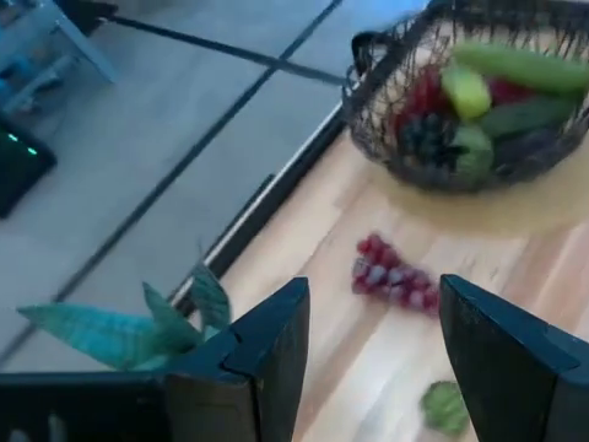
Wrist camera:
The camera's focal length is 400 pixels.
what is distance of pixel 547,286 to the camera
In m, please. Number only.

0.402

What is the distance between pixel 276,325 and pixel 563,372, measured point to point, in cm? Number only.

4.8

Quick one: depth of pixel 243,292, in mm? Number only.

547

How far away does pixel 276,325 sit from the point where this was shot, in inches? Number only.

3.0

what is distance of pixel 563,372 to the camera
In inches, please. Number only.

2.1

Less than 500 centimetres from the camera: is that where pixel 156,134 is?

Yes.

